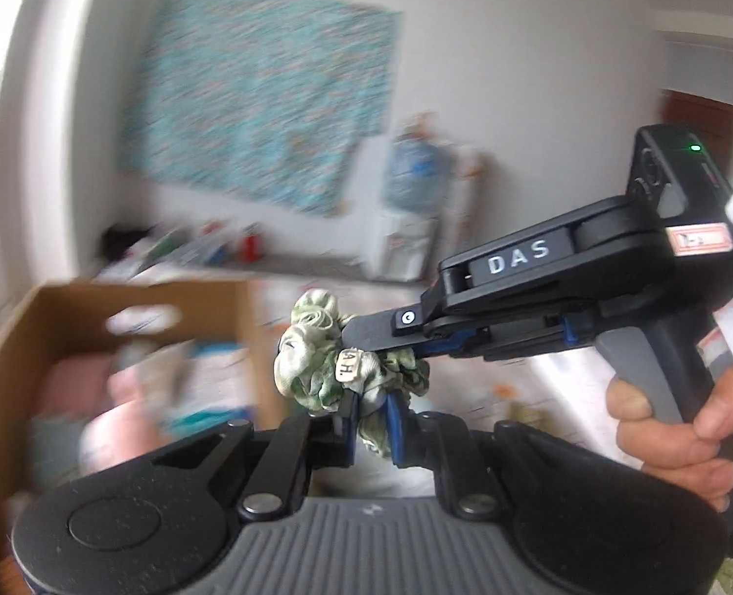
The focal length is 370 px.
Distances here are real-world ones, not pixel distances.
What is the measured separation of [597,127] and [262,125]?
7.334 feet

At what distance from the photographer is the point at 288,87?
1655 mm

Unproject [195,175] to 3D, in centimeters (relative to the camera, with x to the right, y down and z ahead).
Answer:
(-89.5, -64.5, 171.3)

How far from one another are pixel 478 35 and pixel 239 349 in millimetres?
2182

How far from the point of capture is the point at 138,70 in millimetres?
1334

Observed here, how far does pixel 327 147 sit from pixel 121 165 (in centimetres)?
112.2

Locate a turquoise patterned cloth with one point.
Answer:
(250, 125)

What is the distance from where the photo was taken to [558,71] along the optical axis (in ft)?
6.024

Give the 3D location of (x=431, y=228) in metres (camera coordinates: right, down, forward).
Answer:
(0.346, -0.374, 1.942)

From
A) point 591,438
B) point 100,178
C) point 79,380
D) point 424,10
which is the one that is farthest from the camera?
point 424,10

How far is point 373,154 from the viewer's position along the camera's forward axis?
6.361ft

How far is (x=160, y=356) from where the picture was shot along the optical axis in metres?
0.370

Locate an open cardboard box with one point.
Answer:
(20, 331)

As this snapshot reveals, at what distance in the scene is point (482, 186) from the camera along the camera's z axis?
6.902 ft

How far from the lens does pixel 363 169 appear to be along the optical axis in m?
1.961

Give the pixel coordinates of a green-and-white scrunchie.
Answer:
(319, 365)

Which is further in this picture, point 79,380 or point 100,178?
point 100,178

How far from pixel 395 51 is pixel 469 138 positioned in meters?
0.668

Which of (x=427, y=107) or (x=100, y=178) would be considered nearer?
(x=100, y=178)

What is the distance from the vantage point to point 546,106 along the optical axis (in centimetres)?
193.9
